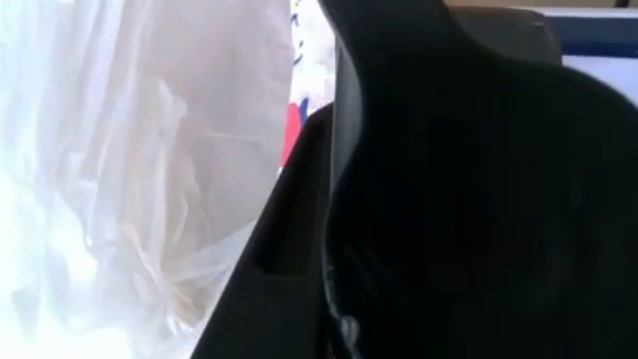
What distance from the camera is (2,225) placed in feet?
0.87

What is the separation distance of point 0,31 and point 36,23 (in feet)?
0.05

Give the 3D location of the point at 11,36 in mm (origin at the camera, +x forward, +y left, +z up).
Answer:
(254, 147, 70)

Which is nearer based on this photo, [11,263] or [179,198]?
[11,263]

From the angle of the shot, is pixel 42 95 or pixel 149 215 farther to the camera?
pixel 149 215

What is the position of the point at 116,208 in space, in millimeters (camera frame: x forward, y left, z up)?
(297, 112, -15)

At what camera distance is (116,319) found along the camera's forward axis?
11.18 inches

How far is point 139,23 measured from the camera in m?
0.29

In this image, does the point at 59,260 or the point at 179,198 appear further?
the point at 179,198

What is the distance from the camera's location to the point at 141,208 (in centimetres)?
31.2

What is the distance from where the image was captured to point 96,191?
290 millimetres

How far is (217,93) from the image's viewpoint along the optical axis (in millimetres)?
328

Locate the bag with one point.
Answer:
(116,135)

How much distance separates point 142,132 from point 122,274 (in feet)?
0.28

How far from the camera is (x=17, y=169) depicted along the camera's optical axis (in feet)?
0.87

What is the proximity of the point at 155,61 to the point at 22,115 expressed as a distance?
0.08m

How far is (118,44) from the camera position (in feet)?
0.94

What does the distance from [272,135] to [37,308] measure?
145mm
